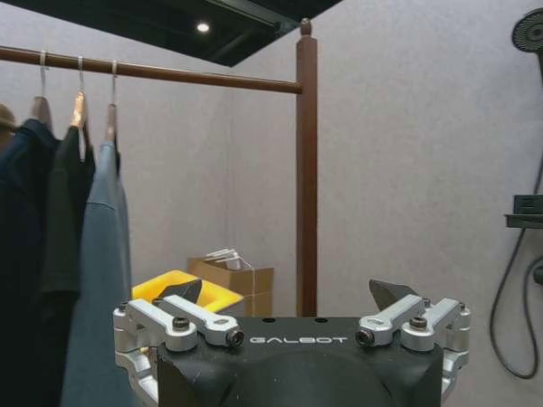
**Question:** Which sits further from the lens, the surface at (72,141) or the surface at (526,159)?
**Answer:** The surface at (526,159).

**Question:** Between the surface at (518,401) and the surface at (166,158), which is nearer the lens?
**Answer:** The surface at (518,401).

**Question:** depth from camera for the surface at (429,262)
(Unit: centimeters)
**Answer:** 119.2 cm.

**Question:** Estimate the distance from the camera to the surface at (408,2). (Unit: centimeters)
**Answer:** 125.6 cm.

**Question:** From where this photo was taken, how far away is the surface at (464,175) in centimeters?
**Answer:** 111.5 cm.

